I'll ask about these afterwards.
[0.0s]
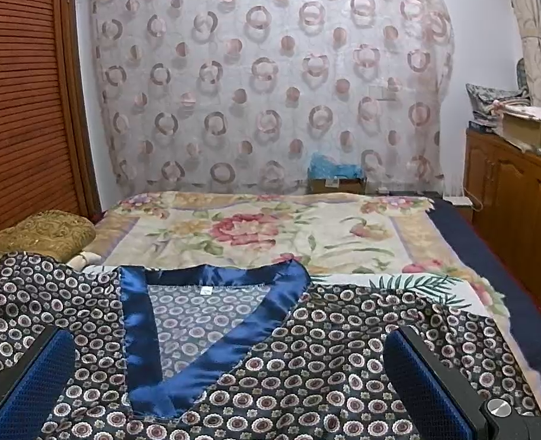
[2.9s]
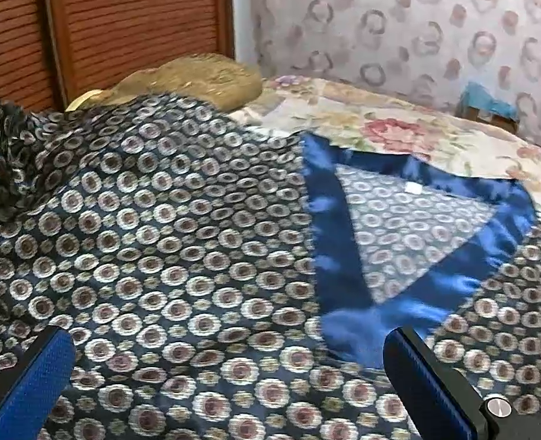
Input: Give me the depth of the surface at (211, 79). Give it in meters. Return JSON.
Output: {"result_m": 0.52}
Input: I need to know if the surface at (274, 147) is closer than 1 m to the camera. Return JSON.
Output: {"result": true}
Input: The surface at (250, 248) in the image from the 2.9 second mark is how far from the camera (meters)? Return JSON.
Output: {"result_m": 0.32}
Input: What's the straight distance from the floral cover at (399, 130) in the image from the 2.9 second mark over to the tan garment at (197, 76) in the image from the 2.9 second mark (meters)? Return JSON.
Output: {"result_m": 0.90}
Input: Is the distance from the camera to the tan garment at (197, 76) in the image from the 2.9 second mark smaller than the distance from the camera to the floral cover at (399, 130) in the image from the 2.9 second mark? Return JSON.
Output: {"result": true}
